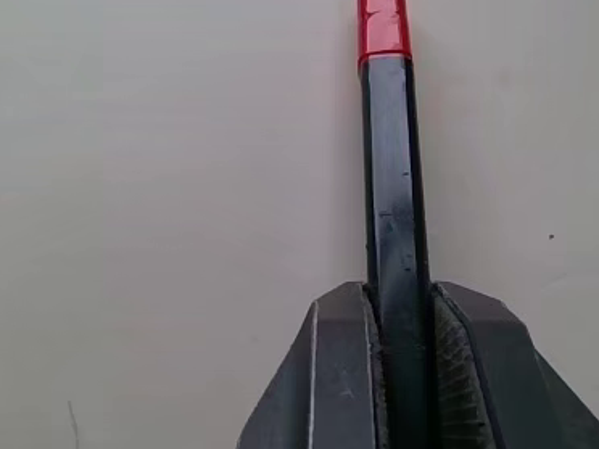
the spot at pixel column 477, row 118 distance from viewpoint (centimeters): 12
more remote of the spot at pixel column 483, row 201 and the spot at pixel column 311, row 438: spot at pixel column 483, row 201
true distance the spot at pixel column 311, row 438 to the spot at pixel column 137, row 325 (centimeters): 6
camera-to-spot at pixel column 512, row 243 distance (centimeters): 11
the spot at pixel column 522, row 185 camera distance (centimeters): 12
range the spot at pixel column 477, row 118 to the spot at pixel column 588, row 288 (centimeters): 4
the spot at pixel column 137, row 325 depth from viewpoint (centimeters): 11
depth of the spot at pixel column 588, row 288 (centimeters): 11
